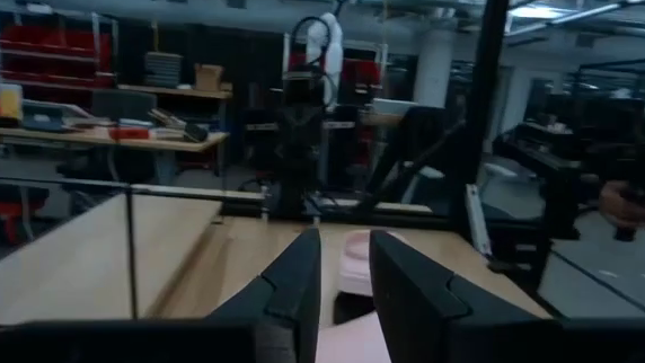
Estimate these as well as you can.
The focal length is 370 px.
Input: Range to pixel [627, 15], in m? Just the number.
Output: 4.62
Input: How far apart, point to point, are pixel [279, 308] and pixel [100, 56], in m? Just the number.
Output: 5.27
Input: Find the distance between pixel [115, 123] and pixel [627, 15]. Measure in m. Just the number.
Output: 5.86
